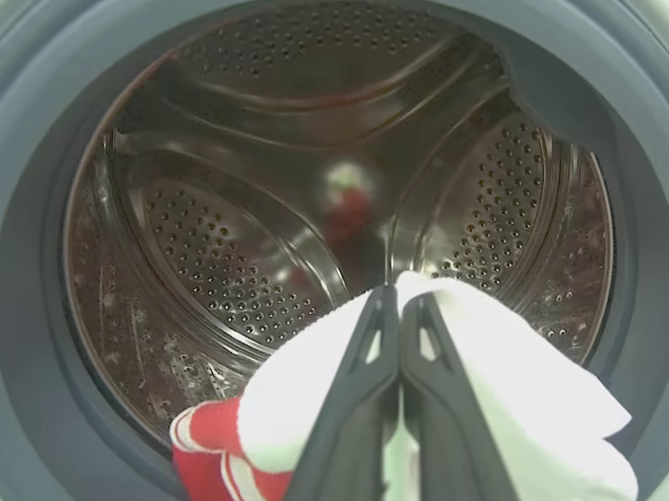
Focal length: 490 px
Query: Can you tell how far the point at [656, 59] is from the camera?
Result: Approx. 13.8cm.
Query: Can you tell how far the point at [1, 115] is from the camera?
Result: Approx. 15.7cm.
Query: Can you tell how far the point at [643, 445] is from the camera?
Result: Approx. 21.1cm.
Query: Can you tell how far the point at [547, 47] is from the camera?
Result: Approx. 14.2cm.
